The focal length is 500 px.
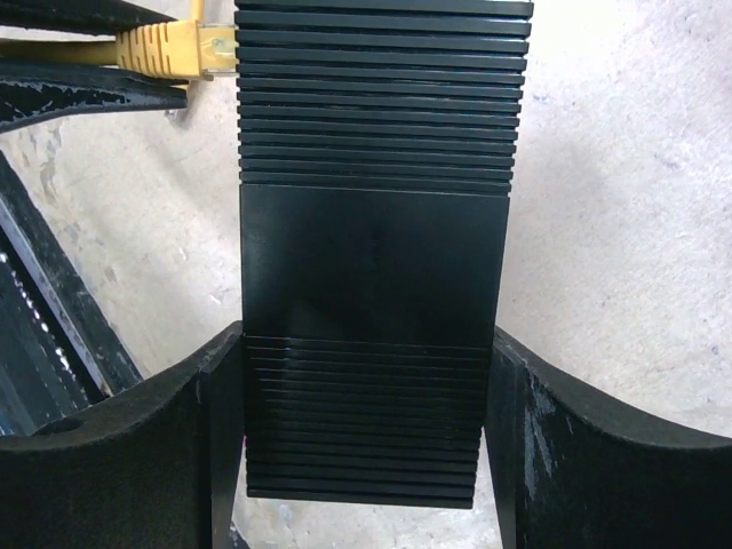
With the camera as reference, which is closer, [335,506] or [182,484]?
[182,484]

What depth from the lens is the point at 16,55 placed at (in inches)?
4.84

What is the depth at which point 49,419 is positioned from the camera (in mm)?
284

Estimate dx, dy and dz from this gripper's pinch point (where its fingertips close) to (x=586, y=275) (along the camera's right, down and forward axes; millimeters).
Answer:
(88, -28, 48)

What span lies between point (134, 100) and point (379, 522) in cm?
19.8

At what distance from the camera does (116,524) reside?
0.270ft

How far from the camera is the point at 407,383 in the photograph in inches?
5.16

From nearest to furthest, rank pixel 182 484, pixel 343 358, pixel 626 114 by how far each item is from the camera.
pixel 182 484
pixel 343 358
pixel 626 114

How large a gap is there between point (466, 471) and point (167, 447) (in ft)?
0.261

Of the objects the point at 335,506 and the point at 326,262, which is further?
the point at 335,506

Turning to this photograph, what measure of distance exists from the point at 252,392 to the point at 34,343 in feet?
0.734

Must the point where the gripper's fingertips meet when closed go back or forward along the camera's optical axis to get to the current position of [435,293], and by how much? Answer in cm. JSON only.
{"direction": "back", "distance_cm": 2.3}

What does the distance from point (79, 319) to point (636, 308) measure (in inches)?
11.12

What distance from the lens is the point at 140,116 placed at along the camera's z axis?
0.868ft

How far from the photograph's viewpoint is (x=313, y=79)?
115mm

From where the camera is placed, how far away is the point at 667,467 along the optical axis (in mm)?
66

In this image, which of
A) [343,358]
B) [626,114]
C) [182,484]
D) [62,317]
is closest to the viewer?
[182,484]

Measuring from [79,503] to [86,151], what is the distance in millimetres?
255

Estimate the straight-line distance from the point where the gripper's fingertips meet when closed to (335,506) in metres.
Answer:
0.118

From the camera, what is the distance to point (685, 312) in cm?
18.5

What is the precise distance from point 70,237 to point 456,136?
9.90 inches

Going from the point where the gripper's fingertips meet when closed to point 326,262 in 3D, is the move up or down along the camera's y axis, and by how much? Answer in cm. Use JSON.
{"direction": "up", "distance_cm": 3.1}

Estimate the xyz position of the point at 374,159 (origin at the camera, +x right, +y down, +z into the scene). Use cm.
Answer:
(0.2, -2.7, 11.8)

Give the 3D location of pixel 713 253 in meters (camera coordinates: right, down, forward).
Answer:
(0.130, -0.008, 0.182)

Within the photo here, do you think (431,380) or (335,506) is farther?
(335,506)

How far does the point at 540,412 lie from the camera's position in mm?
105

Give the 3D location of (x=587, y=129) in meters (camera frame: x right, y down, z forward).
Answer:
(0.088, -0.057, 0.195)
